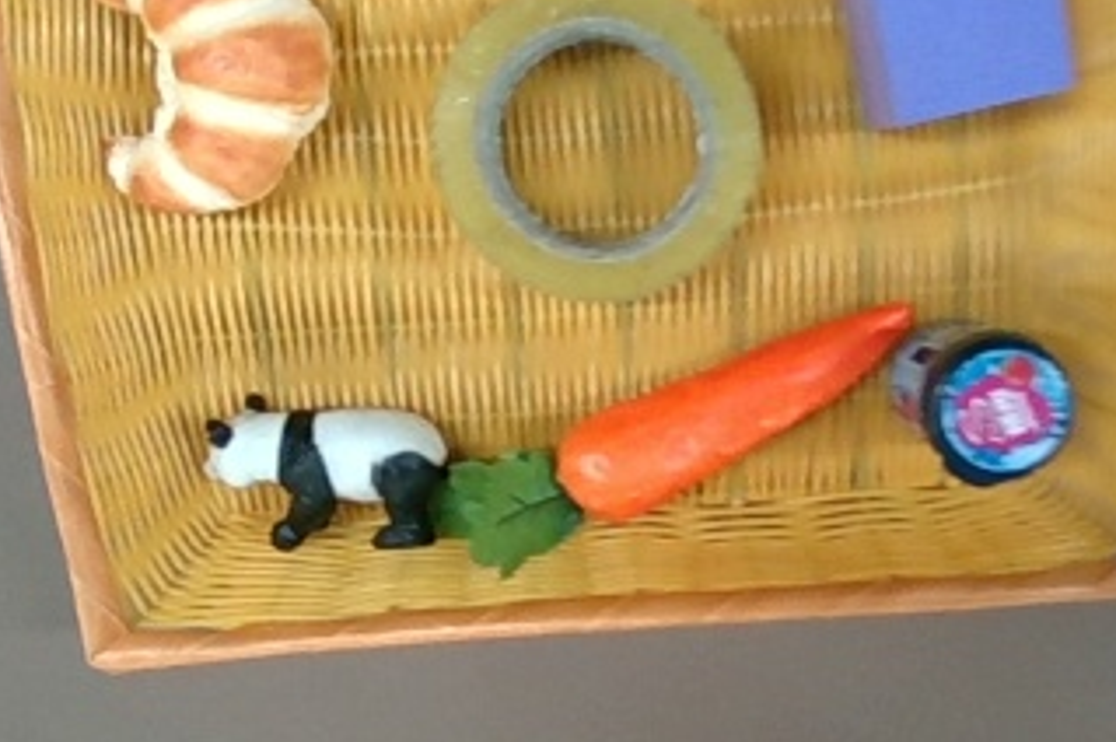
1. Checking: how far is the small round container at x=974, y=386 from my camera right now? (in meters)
The depth of the small round container at x=974, y=386 is 0.441m.
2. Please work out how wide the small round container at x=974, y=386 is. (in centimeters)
The real-world width of the small round container at x=974, y=386 is close to 4.5cm.
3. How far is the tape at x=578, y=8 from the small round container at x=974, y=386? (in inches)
In the real scene, the tape at x=578, y=8 and the small round container at x=974, y=386 are separated by 7.1in, point to point.
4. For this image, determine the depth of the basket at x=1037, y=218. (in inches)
The basket at x=1037, y=218 appears at a camera distance of 19.9in.
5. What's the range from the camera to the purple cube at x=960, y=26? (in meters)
In this image, the depth of the purple cube at x=960, y=26 is roughly 0.442m.
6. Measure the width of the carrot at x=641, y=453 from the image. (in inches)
The real-world width of the carrot at x=641, y=453 is close to 1.3in.
